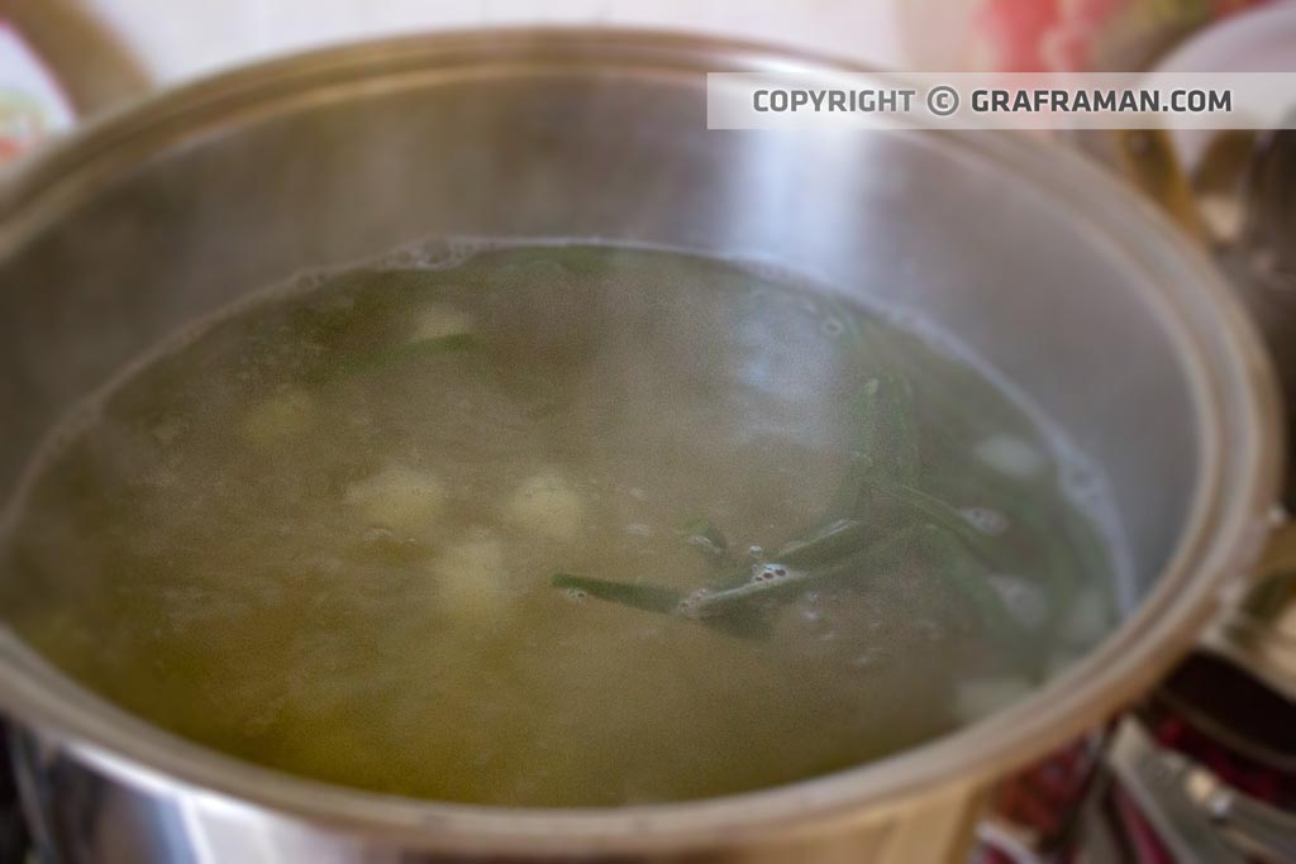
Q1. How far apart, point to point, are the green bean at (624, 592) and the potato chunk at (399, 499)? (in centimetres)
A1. 6.5 centimetres

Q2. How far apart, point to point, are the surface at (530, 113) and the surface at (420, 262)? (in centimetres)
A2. 5.3 centimetres

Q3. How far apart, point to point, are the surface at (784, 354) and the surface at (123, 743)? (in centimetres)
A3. 24.3 centimetres

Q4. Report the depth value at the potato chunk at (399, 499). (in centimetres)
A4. 46.1 centimetres

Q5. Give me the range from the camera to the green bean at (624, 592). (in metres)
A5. 0.437 metres

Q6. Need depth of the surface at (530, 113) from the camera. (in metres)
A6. 0.515 metres

